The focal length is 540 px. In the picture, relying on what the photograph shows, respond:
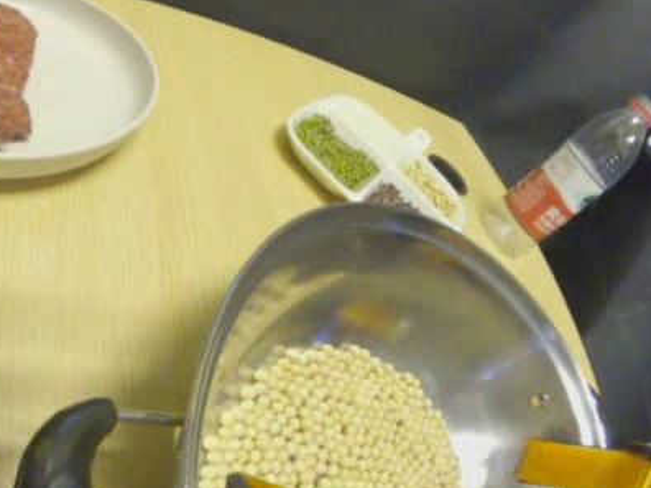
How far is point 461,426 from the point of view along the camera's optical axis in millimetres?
297

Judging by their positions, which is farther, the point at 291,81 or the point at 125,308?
the point at 291,81

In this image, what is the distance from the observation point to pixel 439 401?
0.983 ft

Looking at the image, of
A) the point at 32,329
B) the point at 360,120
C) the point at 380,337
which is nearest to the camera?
the point at 32,329

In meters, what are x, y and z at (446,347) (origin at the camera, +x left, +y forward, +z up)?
(-0.075, 0.303, -0.066)

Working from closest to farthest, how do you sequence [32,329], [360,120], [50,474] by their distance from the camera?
[50,474], [32,329], [360,120]

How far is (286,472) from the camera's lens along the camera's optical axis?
0.214 m

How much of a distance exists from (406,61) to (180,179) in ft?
1.499

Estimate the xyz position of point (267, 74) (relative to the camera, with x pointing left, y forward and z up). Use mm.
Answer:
(45, 465, 176)

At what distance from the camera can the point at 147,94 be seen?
28.6 centimetres

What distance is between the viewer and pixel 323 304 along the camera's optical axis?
25.9cm

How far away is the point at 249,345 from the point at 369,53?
507 mm

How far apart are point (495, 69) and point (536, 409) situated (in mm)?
576

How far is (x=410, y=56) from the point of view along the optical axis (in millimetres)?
637

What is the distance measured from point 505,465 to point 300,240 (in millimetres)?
212

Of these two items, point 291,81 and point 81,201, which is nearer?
point 81,201

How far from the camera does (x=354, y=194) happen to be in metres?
0.372

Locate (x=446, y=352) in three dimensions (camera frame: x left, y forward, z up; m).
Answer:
(-0.076, 0.303, -0.070)

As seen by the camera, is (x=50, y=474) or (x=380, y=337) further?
(x=380, y=337)

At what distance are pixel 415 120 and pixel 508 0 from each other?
9.39 inches

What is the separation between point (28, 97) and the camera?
0.254 metres

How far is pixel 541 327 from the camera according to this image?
0.973ft

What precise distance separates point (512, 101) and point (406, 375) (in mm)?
638
